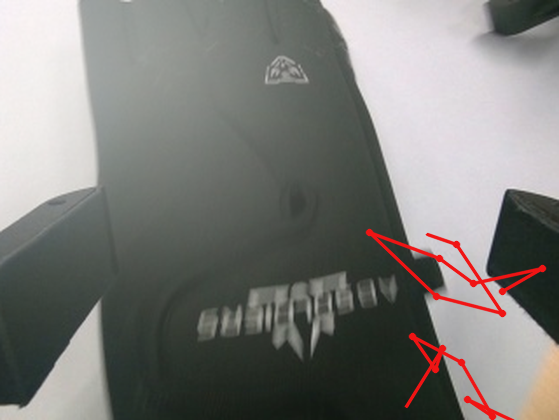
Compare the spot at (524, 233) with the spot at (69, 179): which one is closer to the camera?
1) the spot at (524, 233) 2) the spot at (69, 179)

1) the spot at (524, 233)

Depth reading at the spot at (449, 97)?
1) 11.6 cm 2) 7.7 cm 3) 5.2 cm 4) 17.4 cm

4) 17.4 cm

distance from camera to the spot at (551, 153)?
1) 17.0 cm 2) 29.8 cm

1) 17.0 cm

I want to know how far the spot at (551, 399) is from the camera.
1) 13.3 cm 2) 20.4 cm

1) 13.3 cm

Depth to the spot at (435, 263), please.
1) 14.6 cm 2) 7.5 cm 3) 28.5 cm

1) 14.6 cm

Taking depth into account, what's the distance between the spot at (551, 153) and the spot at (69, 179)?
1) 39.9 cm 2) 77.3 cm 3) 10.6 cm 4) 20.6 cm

4) 20.6 cm

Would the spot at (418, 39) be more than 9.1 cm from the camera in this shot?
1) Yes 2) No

1) Yes

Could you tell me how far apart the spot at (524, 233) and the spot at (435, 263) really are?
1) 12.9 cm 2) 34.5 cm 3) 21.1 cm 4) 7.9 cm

4) 7.9 cm

